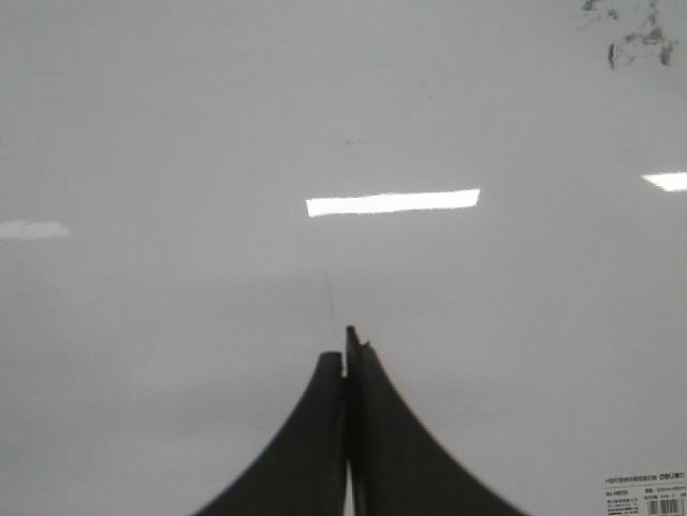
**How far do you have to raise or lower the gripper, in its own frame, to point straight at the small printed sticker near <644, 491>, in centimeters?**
14 down

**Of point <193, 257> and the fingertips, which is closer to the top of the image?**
Point <193, 257>

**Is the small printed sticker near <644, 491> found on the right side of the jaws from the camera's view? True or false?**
True

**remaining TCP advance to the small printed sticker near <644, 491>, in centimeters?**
12

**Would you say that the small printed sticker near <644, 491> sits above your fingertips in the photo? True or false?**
False

